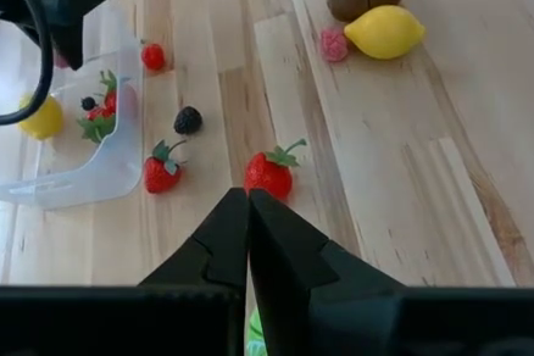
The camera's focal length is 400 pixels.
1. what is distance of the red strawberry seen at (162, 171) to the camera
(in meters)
Its depth is about 0.335 meters.
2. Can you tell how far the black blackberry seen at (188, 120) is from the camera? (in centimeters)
Looks like 34.9 centimeters.
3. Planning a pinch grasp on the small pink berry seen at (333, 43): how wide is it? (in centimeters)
Roughly 2.6 centimeters.
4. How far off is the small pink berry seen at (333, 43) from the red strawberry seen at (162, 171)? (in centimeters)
Around 18.3 centimeters.
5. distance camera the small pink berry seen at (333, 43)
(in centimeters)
Estimated at 34.0 centimeters.
